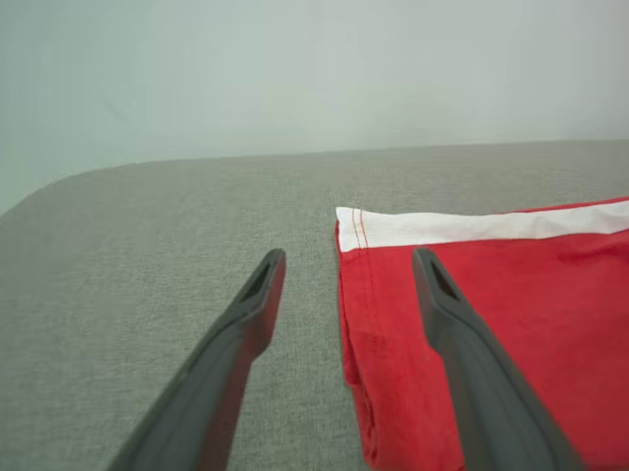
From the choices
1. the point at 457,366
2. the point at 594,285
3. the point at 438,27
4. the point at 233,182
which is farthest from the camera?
the point at 438,27

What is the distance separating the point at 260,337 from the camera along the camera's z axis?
8.6cm

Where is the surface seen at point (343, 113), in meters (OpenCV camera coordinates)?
(0.045, -0.192, 0.506)

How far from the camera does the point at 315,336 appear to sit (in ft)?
0.568

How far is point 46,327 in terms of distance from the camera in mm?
193

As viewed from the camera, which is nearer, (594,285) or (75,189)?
(594,285)

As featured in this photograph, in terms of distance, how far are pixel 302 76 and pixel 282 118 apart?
0.067 meters

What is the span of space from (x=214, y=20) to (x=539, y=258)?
0.465 metres

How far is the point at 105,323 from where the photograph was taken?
0.627ft

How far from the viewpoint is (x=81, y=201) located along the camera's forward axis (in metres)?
0.313

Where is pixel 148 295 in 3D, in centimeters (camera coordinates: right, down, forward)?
(-10.4, 3.8, 20.4)

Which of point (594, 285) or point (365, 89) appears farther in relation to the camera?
point (365, 89)

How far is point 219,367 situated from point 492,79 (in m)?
0.591

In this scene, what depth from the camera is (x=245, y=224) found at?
9.97 inches

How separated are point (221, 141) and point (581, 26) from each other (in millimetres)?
590

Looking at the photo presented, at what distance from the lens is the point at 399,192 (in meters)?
0.280

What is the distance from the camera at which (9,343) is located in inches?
7.38

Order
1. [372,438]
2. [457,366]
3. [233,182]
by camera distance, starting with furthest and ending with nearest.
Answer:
[233,182] → [372,438] → [457,366]

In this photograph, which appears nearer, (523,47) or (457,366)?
(457,366)

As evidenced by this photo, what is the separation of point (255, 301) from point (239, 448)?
0.092 meters

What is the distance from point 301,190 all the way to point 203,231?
90mm

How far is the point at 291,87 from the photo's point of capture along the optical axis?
479mm

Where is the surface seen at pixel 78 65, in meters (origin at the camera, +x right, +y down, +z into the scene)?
(-0.313, -0.225, 0.440)
